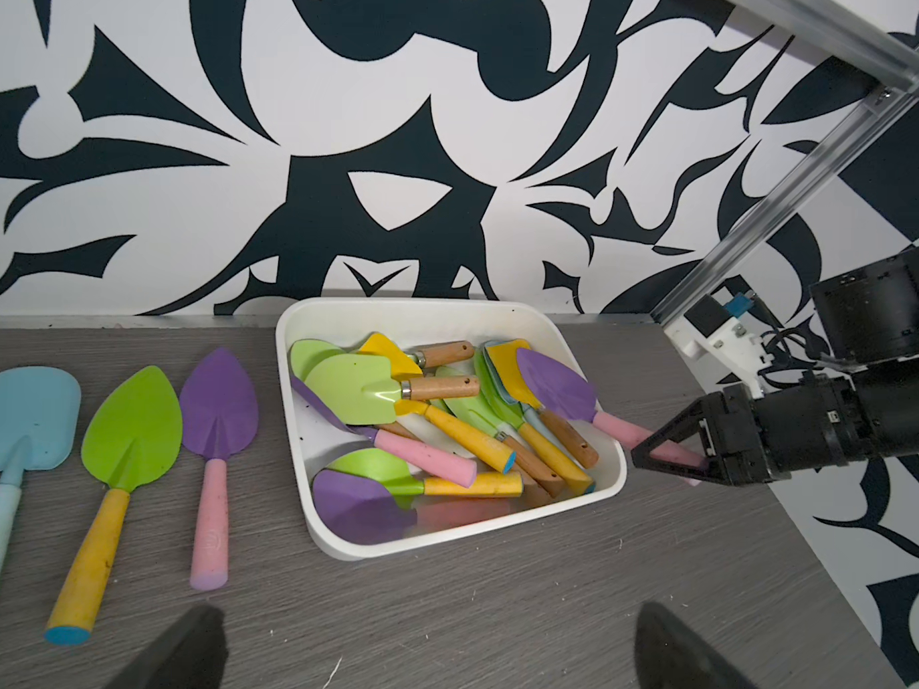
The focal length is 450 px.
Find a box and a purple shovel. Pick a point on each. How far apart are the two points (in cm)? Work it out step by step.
Box: pixel (417, 322), depth ≈ 53.0 cm
Purple shovel: pixel (216, 398), depth ≈ 43.2 cm
Gap in the image plane ≈ 20.9 cm
Depth gap = 53.0 - 43.2 = 9.8 cm
Distance = sqrt(gap in the image plane^2 + depth gap^2) = sqrt(20.9^2 + 9.8^2) = 23.1 cm
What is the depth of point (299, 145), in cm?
41.2
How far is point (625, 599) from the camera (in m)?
0.485
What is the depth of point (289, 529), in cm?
39.9
